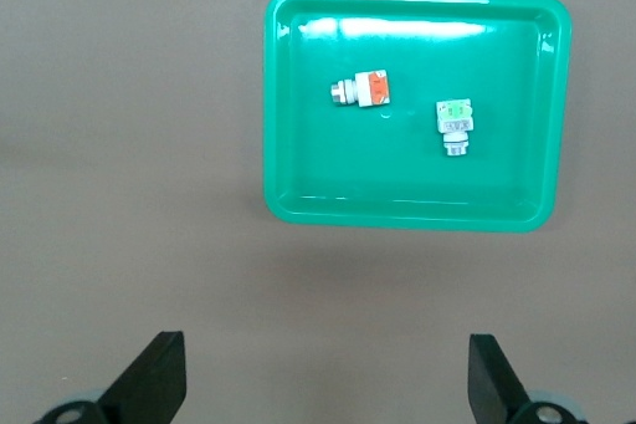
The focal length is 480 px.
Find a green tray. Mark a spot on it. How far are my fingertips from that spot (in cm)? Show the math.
Where the fingertips would meet: at (328, 344), depth ≈ 16.4 cm
Green tray: at (343, 165), depth ≈ 58.1 cm
Ahead = object depth - fingertip depth = 58.1 - 16.4 = 41.7 cm
Right of the fingertips ≈ -0.9 cm
Down from the fingertips ≈ -5.7 cm
Total distance = √(ahead² + right² + down²) = √(41.7² + (-0.9)² + (-5.7)²) = 42.1 cm
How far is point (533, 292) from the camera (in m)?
0.61
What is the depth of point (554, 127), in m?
0.54
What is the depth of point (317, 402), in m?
0.65
